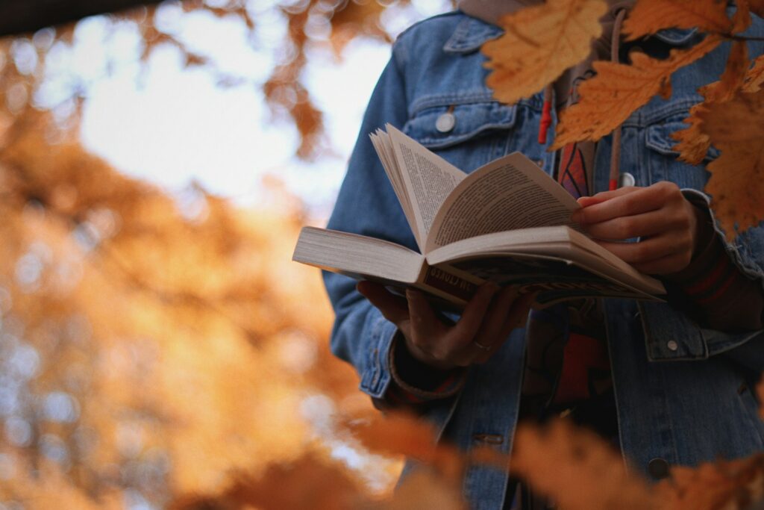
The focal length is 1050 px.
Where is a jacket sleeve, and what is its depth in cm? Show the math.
Location: (375, 222)
Opposite edges: (362, 390), (396, 44)
Apparent span = √((396 - 362)² + (390 - 44)²) = 348 px
Real span ≈ 27.2 cm
Distance from the camera = focal length · real span / apparent span = 1050 · 27.2 / 348 = 82.1 cm
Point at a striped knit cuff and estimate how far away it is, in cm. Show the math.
Location: (418, 378)
Opposite edges: (390, 369), (458, 390)
Apparent span = √((458 - 390)² + (390 - 369)²) = 71 px
Real span ≈ 5.0 cm
Distance from the camera = focal length · real span / apparent span = 1050 · 5.0 / 71 = 73.9 cm
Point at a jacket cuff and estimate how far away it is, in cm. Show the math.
Location: (377, 355)
Opposite edges: (374, 399), (380, 312)
Apparent span = √((380 - 374)² + (399 - 312)²) = 87 px
Real span ≈ 6.2 cm
Distance from the camera = focal length · real span / apparent span = 1050 · 6.2 / 87 = 74.8 cm
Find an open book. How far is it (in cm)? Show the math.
Location: (476, 234)
Opposite edges: (305, 228), (662, 286)
Apparent span = √((662 - 305)² + (286 - 228)²) = 362 px
Real span ≈ 21.3 cm
Distance from the camera = focal length · real span / apparent span = 1050 · 21.3 / 362 = 61.8 cm
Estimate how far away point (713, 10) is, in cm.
50.3
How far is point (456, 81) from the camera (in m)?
0.841
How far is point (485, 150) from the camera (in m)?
0.811
